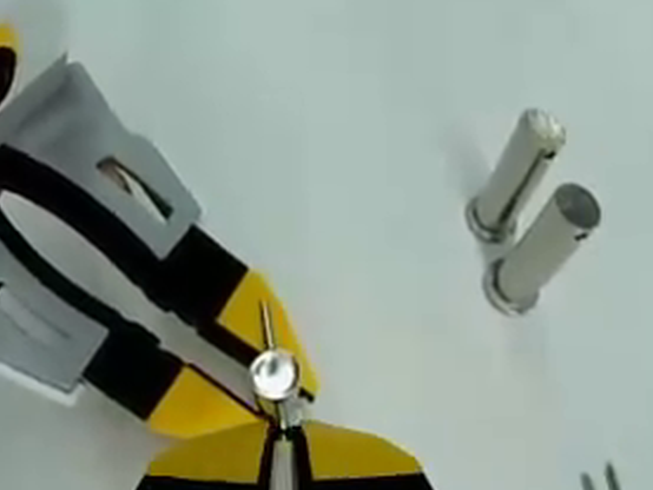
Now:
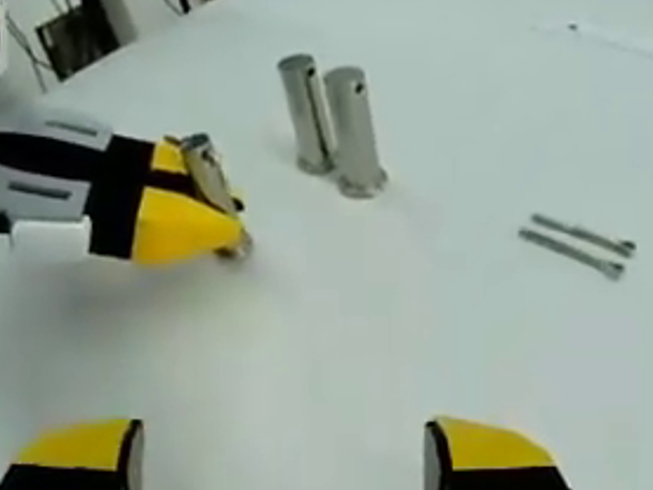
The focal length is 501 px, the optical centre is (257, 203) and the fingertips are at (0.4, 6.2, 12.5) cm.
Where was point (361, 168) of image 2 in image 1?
[520, 281]
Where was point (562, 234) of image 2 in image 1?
out of view
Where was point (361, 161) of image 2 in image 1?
[526, 276]
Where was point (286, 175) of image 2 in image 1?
[448, 210]
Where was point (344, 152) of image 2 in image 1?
[519, 251]
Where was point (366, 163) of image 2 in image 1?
[528, 281]
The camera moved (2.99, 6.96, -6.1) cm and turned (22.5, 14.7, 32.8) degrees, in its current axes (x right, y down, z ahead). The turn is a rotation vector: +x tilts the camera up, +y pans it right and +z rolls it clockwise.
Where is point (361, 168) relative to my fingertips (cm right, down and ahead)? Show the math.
Same point in image 1: (520, 281)
Lens distortion: significant, but it mostly cancels in the depth
Corrected for the turn = (520, 281) rotated by (-22.5, -14.7, -32.8) degrees = (446, 349)
Disparity in y = 349 - 168 = 181 px
Pixels from centre = 349 - 203 = 146 px
Depth = (focal length * move down - pixels from centre * move ahead) / disparity = (501 * 6.96 - 146 * (-6.1)) / 181 = (3486.96 - (-890.6)) / 181 = 4377.56 / 181 = 24.2 cm
Right of the camera = (x - centre x) * depth / focal length = (361 - 257) * 24.2 / 501 = 5.0 cm
Down from the camera = (y - centre y) * depth / focal length = (168 - 203) * 24.2 / 501 = -1.7 cm
From the fingertips = (right, down, depth) - fingertips = (5.0, -1.7, 24.2) - (0.4, 6.2, 12.5) = (4.6, -7.9, 11.7) cm
If I closed now, would that point be between the fingertips? no
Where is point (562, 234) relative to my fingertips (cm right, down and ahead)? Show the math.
Same point in image 1: out of view, so can't triangulate
Depth ~ 19.5 cm
Right of the camera ~ 13.7 cm
Down from the camera ~ 1.4 cm
From the fingertips = (right, down, depth) - fingertips = (13.7, 1.4, 19.5) - (0.4, 6.2, 12.5) = (13.3, -4.8, 7.0) cm
If I closed now, would that point be between the fingertips? no
